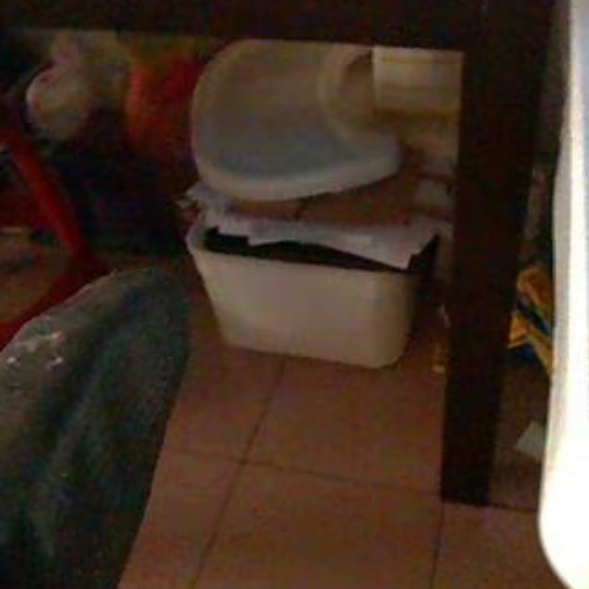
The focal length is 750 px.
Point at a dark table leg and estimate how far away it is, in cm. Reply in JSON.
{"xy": [507, 57], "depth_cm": 50.6}
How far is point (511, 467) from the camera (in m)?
0.932
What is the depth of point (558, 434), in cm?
17.8
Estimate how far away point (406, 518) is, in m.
0.902
